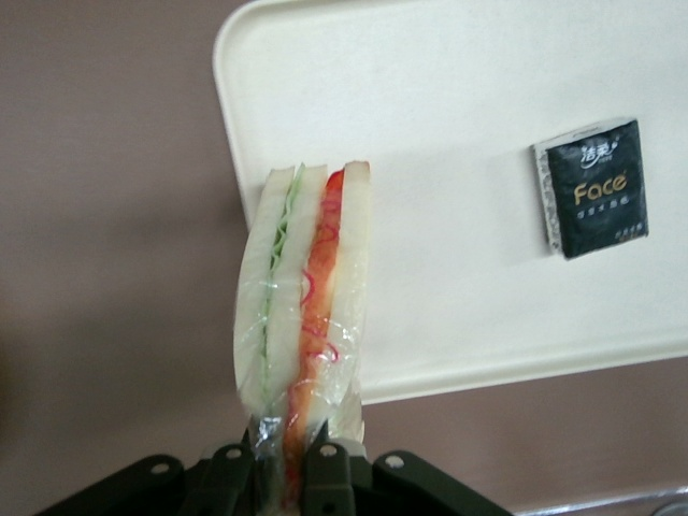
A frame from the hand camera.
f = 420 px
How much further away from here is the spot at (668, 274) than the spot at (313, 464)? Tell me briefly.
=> Roughly 18.7 cm farther from the camera.
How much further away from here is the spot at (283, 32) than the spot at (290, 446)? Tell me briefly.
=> Roughly 11.6 cm farther from the camera.
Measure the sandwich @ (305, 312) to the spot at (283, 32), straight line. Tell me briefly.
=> About 18.4 cm apart.
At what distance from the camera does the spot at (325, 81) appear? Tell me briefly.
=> Somewhere near 25.0 cm.
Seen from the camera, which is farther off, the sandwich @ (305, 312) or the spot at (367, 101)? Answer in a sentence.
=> I think the spot at (367, 101).
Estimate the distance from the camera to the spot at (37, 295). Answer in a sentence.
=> It's 28.7 cm away.
